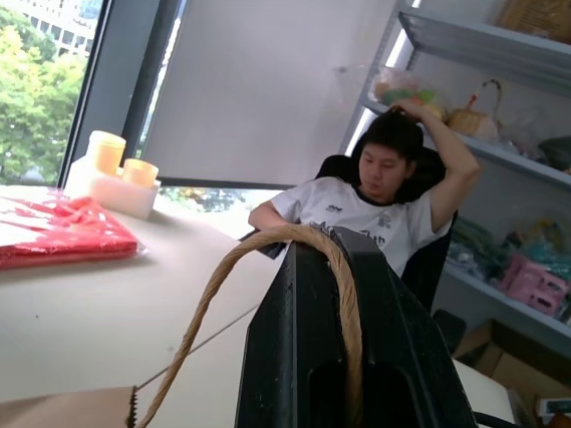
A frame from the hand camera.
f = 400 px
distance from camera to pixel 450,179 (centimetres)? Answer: 103.4
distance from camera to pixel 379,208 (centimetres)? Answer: 111.7
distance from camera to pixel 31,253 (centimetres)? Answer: 44.3
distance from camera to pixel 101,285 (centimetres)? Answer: 47.4
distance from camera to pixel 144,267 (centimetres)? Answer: 55.2
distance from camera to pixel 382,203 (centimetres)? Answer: 112.9
